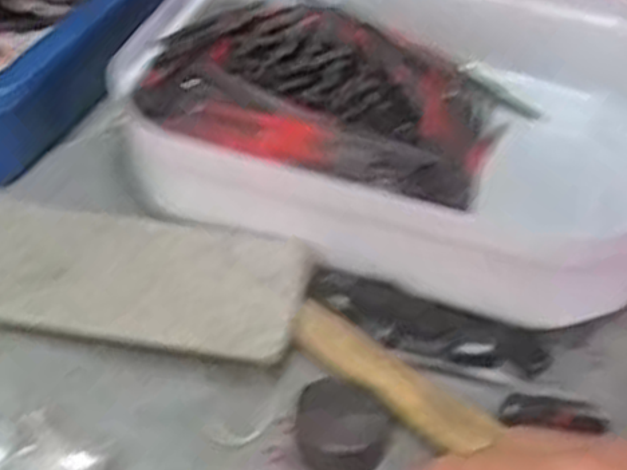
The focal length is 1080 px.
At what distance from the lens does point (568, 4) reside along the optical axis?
0.603 meters

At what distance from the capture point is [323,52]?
21.99 inches

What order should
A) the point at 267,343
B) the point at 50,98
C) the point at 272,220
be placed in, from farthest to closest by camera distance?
the point at 50,98, the point at 272,220, the point at 267,343

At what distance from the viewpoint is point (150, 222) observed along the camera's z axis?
0.526 m

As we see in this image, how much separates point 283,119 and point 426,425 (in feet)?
0.535

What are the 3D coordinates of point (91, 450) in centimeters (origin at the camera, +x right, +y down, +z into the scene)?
(-8.6, 8.4, 41.1)

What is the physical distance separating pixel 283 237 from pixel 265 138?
4.8 centimetres

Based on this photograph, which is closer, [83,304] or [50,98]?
[83,304]

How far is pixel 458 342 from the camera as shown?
0.490 metres

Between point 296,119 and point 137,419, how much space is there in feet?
0.550

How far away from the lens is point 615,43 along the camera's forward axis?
0.606m

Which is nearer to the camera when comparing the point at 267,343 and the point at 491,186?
the point at 267,343

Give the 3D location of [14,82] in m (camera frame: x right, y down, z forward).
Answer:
(-0.146, -0.075, 0.514)

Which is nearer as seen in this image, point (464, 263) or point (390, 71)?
point (464, 263)

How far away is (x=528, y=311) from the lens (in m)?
0.484

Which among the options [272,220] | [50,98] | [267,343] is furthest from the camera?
[50,98]

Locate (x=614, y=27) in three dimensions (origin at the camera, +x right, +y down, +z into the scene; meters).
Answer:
(0.161, -0.113, 0.603)

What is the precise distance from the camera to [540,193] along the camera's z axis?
0.592m

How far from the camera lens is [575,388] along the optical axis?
483mm

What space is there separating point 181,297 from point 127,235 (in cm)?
5.3

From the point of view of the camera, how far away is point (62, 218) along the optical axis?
1.707 feet

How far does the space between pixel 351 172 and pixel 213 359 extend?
10.5 cm

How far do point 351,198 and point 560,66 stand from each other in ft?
0.705
